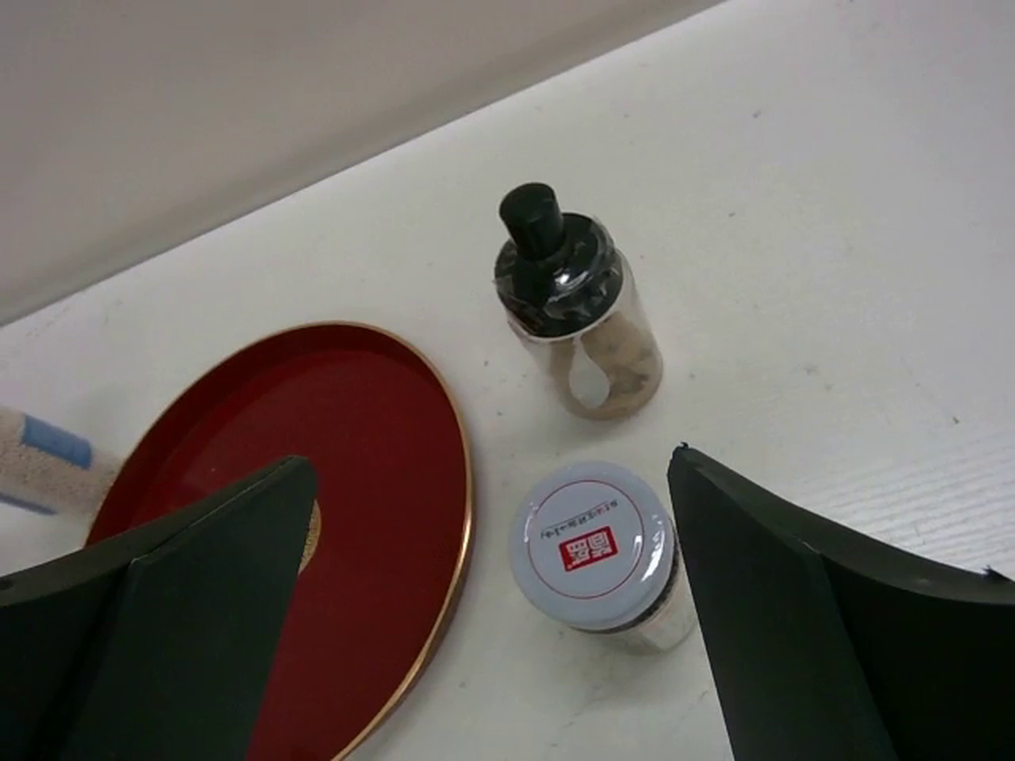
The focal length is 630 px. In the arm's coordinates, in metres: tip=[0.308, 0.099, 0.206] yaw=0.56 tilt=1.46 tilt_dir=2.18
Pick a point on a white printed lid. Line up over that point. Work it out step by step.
White printed lid: at (593, 543)
Going straight down, the gripper lands at: (598, 570)
Error right in the picture: about -0.001 m
Error up in the picture: about 0.010 m
Picture right, in the arm's axes = (cos(yaw), sin(yaw)) = (cos(0.56), sin(0.56)) = (0.847, 0.531)
Picture up, in the arm's axes = (-sin(yaw), cos(yaw)) = (-0.531, 0.847)
Move = error right * picture right + error up * picture up = -0.001 * (0.847, 0.531) + 0.010 * (-0.531, 0.847) = (-0.006, 0.008) m
Goal = tip + move = (0.308, 0.099) + (-0.006, 0.008) = (0.302, 0.107) m
Length of the move = sqrt((-0.006)^2 + 0.008^2) = 0.010 m
Lined up already (within 0.02 m)? 0.010 < 0.02, so yes
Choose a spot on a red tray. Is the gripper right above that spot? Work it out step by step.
Red tray: at (346, 397)
Going straight down, the gripper lands at: (598, 570)
Error right in the picture: about -0.191 m
Error up in the picture: about 0.167 m
Picture right, in the arm's axes = (cos(yaw), sin(yaw)) = (cos(0.56), sin(0.56)) = (0.847, 0.531)
Picture up, in the arm's axes = (-sin(yaw), cos(yaw)) = (-0.531, 0.847)
Move = error right * picture right + error up * picture up = -0.191 * (0.847, 0.531) + 0.167 * (-0.531, 0.847) = (-0.250, 0.040) m
Goal = tip + move = (0.308, 0.099) + (-0.250, 0.040) = (0.058, 0.139) m
Length of the move = sqrt((-0.250)^2 + 0.040^2) = 0.253 m
Lined up (within 0.02 m)? 0.253 >= 0.02, so no
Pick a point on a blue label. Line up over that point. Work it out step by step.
Blue label: at (43, 436)
Going straight down, the gripper lands at: (598, 570)
Error right in the picture: about -0.384 m
Error up in the picture: about 0.139 m
Picture right, in the arm's axes = (cos(yaw), sin(yaw)) = (cos(0.56), sin(0.56)) = (0.847, 0.531)
Picture up, in the arm's axes = (-sin(yaw), cos(yaw)) = (-0.531, 0.847)
Move = error right * picture right + error up * picture up = -0.384 * (0.847, 0.531) + 0.139 * (-0.531, 0.847) = (-0.399, -0.086) m
Goal = tip + move = (0.308, 0.099) + (-0.399, -0.086) = (-0.091, 0.013) m
Length of the move = sqrt((-0.399)^2 + (-0.086)^2) = 0.408 m
Lined up already (within 0.02 m)? 0.408 >= 0.02, so no
